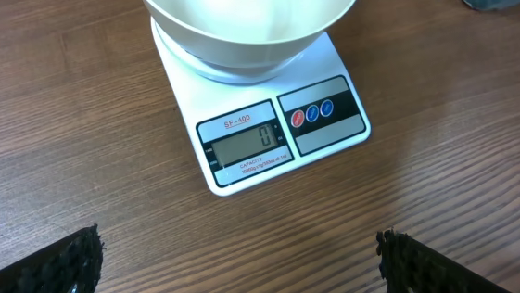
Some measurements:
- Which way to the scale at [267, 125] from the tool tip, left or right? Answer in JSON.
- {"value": "right"}
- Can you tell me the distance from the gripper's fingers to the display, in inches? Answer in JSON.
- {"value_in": 6.1}
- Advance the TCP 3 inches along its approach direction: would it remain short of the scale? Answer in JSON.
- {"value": true}
